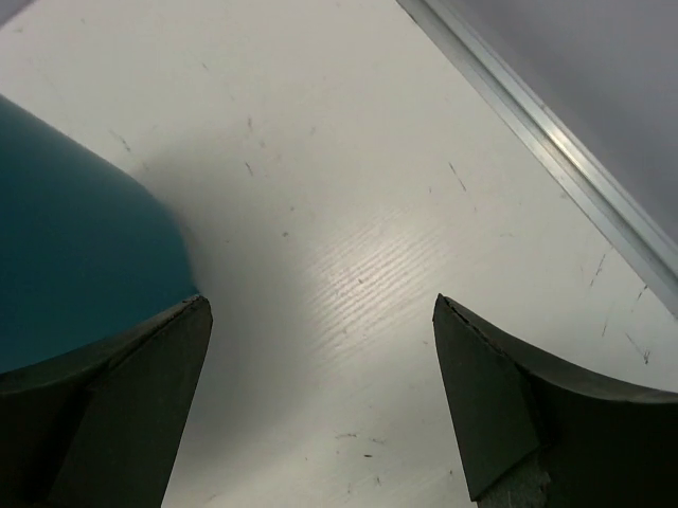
1. Estimate how far the surface at (207, 228) lies from the surface at (435, 382) in the physical scene.
[a] 17.6 inches
[b] 2.2 inches
[c] 4.4 inches
[d] 8.8 inches
d
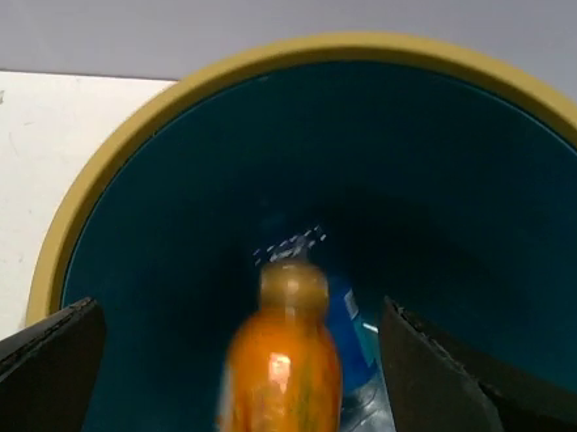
2. Estimate how far the surface at (186, 261) lies from the surface at (228, 431) in the physical scene.
[a] 7.0 inches
[b] 4.1 inches
b
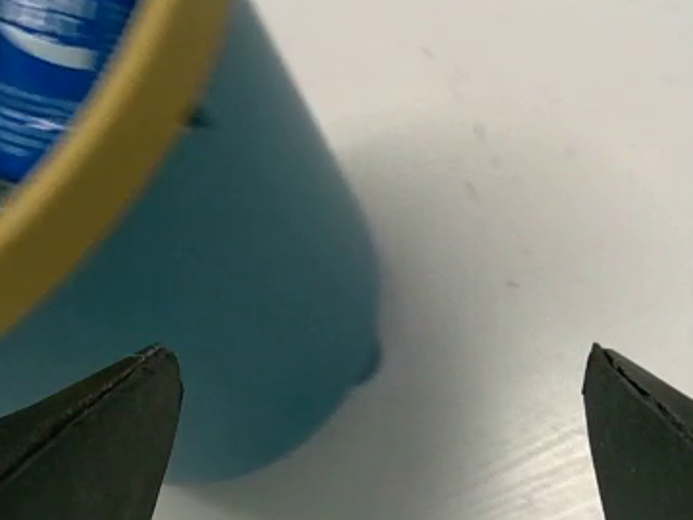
3. Estimate how far the surface at (268, 351) lies from the surface at (453, 104) in the physical scene.
[a] 4.7 inches
[b] 9.8 inches
b
